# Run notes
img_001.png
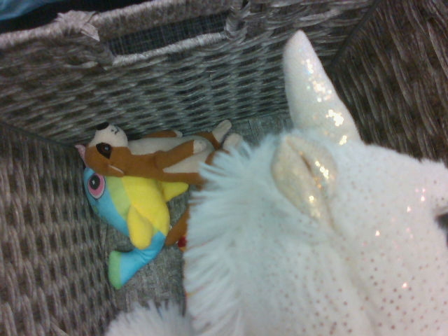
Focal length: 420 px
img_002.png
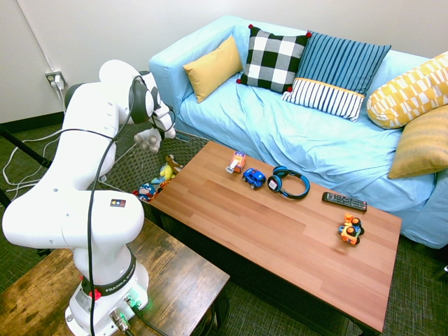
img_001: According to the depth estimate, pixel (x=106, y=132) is 0.382 m from the camera.
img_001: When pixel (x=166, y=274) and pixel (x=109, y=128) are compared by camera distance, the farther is pixel (x=166, y=274).
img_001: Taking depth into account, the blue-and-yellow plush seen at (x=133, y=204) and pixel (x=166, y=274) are 0.109 m apart.
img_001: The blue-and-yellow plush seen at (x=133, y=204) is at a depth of 0.400 m.
